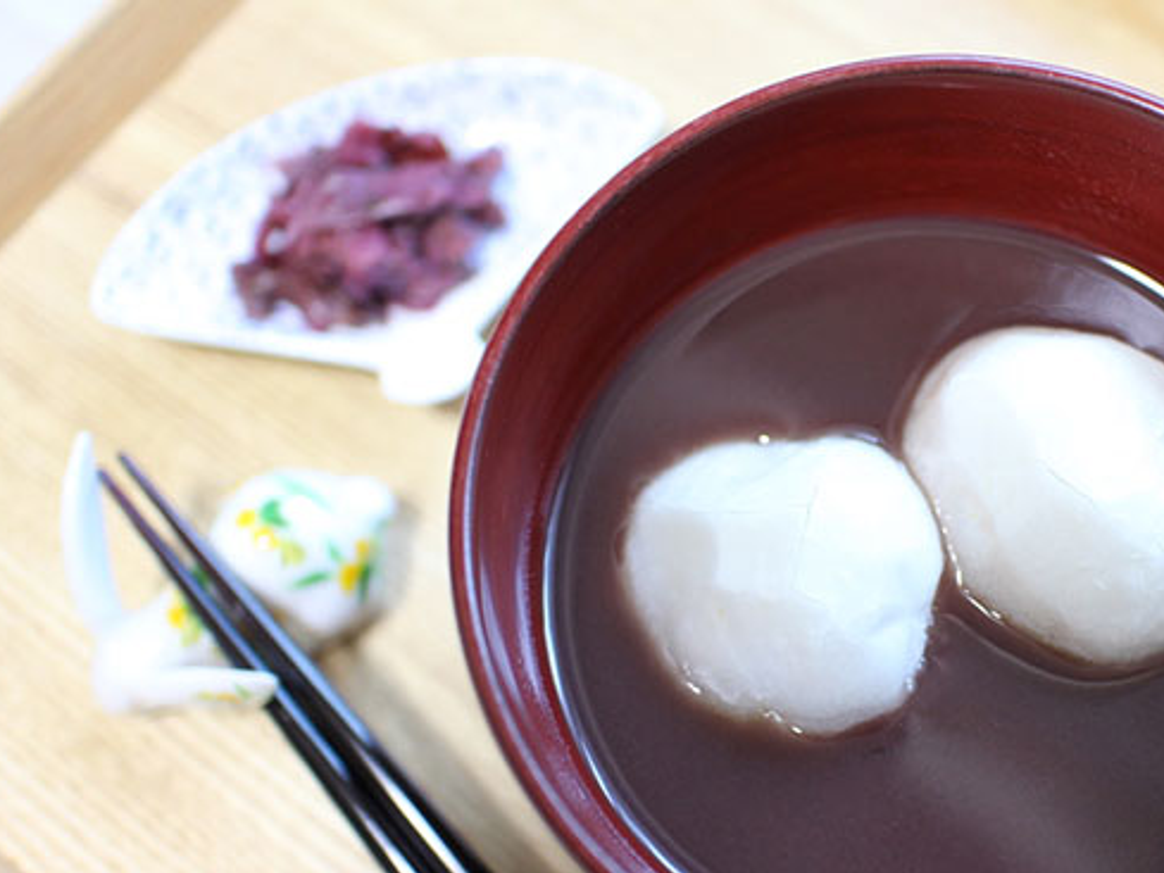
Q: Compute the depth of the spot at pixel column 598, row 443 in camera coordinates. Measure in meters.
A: 0.24
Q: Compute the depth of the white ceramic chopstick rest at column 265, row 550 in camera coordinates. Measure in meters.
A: 0.26
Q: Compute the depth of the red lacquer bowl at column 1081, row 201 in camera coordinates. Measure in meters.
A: 0.24
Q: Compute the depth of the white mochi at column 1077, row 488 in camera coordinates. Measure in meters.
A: 0.23
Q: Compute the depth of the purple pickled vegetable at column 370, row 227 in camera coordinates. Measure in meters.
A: 0.29
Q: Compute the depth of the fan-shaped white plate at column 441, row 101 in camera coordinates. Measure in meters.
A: 0.30
